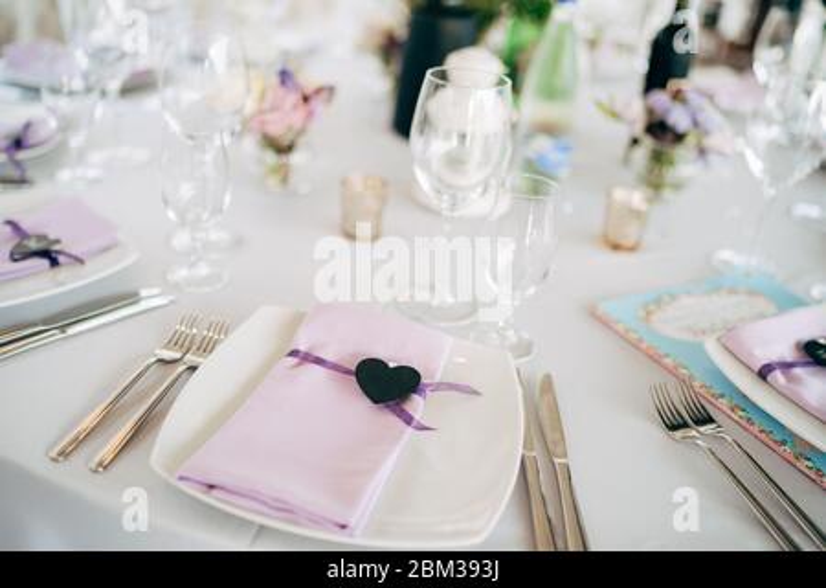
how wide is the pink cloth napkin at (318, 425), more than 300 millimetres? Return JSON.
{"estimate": false}
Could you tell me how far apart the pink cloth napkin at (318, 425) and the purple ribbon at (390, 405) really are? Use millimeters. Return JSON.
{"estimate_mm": 61}
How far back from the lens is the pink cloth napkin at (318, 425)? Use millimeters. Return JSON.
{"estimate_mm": 785}
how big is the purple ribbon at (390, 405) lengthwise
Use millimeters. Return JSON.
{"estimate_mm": 152}
